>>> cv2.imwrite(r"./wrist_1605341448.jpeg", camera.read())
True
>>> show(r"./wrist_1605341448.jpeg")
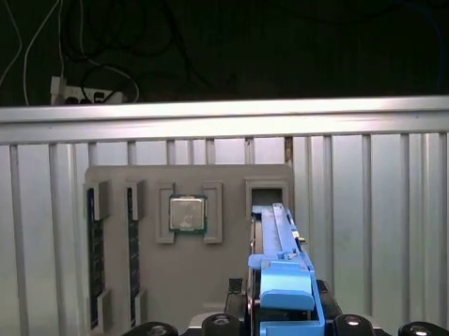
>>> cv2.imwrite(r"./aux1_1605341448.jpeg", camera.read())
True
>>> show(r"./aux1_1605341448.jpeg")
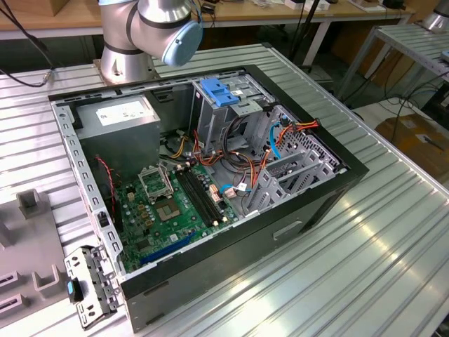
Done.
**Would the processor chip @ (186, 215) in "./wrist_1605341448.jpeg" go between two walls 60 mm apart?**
yes

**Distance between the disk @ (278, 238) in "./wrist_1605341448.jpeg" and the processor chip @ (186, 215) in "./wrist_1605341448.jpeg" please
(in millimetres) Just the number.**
200

